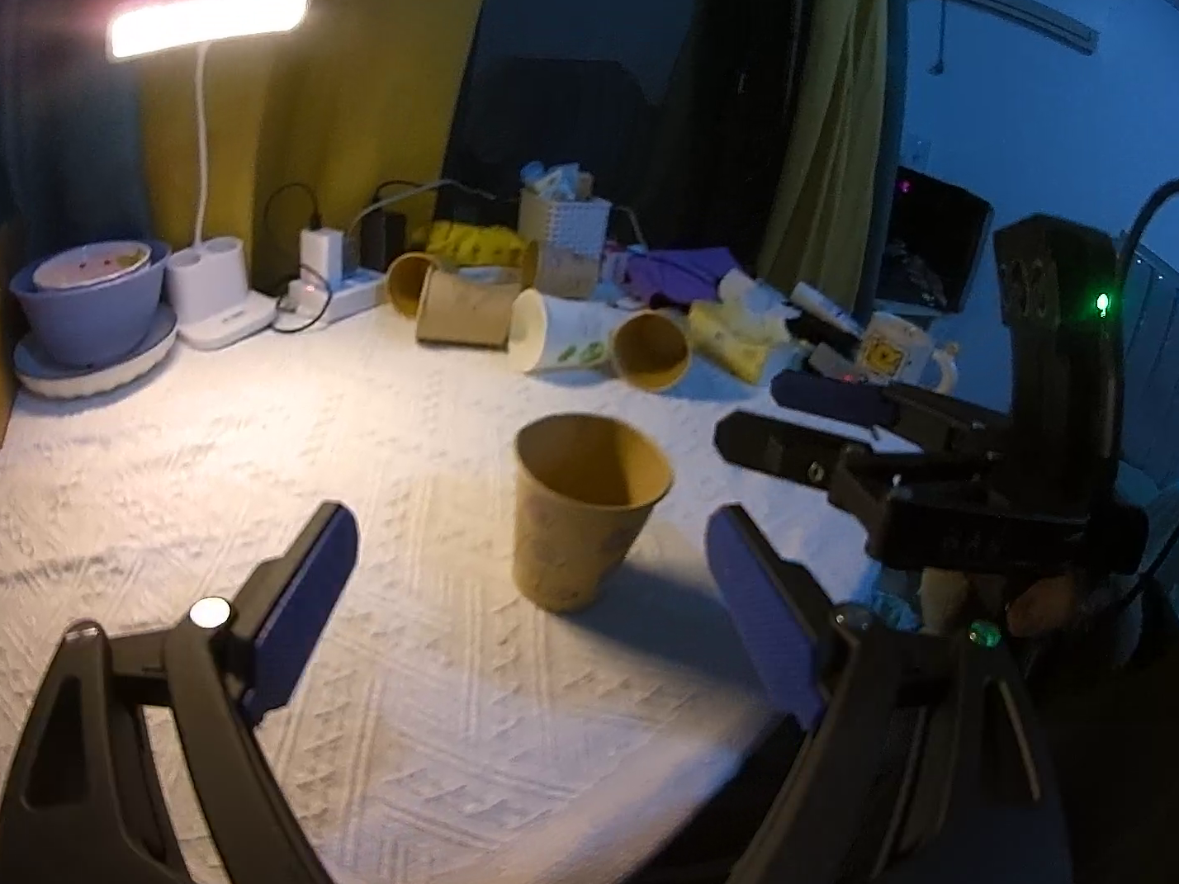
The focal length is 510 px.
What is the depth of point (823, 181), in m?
1.020
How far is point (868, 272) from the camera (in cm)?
106.2
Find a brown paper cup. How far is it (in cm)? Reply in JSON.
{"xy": [459, 311], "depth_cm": 45.3}
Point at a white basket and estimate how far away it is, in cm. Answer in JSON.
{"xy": [574, 225], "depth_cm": 64.1}
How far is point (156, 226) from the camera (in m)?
0.389
